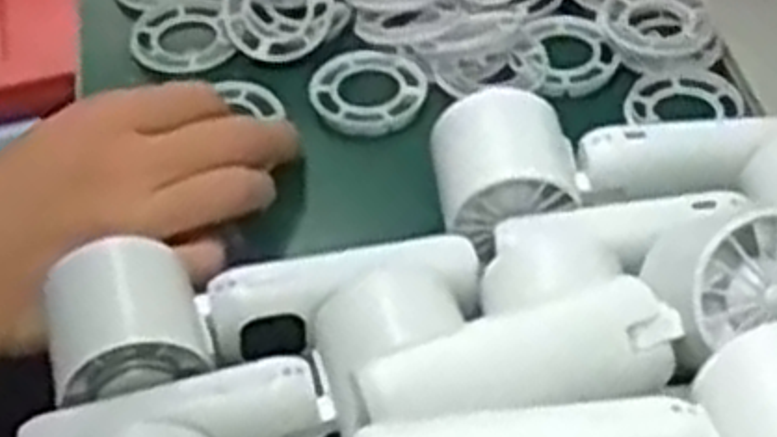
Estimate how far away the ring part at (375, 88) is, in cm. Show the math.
Edge pixels: (307, 88), (429, 88)
True size ~ 5.6 cm
Size in pixels = 429 - 307 = 122 px
Focal length ~ 1350 px
Depth = focal length * true size / size in pixels = 1350 * 5.6 / 122 = 62.0 cm
